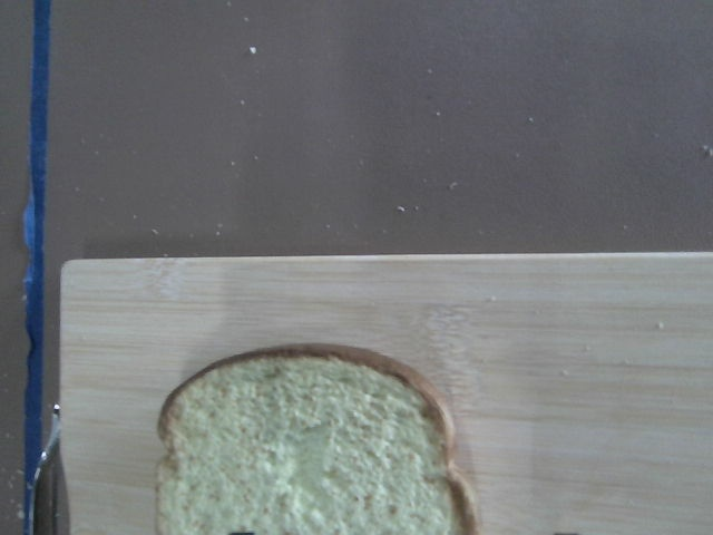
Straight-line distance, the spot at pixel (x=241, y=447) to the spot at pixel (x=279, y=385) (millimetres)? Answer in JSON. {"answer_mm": 27}
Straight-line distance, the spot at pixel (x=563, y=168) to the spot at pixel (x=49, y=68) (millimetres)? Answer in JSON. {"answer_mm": 235}
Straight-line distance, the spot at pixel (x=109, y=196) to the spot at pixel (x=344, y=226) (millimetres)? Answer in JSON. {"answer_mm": 112}
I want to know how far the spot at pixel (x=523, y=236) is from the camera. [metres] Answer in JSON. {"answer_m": 0.190}
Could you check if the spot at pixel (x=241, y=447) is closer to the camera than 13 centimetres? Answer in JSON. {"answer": false}
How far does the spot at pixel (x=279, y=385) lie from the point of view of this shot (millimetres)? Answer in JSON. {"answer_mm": 177}
